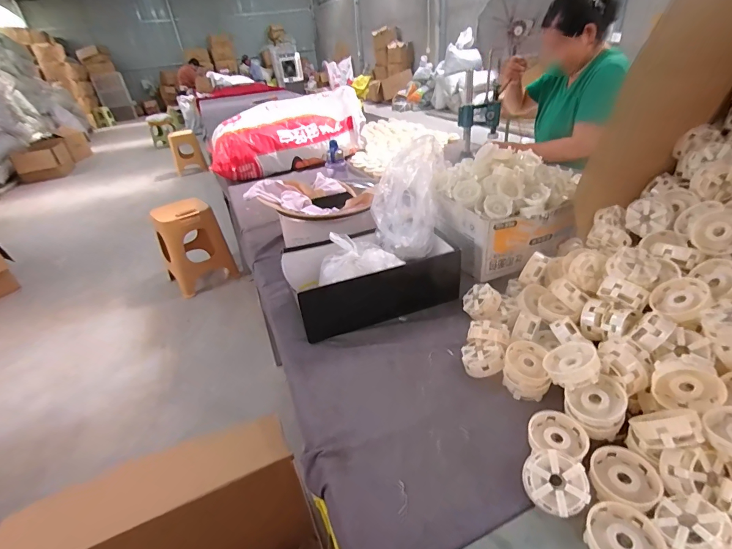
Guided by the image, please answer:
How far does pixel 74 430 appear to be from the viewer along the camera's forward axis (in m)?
1.479

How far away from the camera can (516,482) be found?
0.457 meters

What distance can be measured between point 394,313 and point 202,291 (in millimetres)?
1971

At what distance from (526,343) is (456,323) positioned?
0.155 meters

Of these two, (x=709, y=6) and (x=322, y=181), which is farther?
(x=322, y=181)

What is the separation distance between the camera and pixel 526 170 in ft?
2.532

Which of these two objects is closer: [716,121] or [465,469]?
[465,469]

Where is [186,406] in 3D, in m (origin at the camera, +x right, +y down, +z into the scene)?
(-0.759, 0.561, 1.577)

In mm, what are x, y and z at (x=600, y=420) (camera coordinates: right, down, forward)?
(307, 190, 486)

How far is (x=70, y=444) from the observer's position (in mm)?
1426

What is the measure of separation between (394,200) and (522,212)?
0.884 feet

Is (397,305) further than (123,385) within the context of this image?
No

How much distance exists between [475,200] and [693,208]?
0.361 meters

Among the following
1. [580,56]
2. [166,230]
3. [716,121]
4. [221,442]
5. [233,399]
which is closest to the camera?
[716,121]

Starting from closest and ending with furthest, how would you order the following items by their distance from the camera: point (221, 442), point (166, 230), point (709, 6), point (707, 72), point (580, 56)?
point (709, 6)
point (707, 72)
point (221, 442)
point (580, 56)
point (166, 230)

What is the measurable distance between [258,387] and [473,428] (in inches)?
52.66

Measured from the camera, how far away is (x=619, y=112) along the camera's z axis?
0.608 meters

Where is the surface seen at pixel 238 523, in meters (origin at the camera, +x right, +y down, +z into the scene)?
(-0.309, 0.604, 0.905)

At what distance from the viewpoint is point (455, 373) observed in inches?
24.11

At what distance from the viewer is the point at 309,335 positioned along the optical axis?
68.1cm

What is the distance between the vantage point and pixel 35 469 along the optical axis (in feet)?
4.383

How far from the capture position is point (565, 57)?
1.408 meters

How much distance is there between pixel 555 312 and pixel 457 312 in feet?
0.563
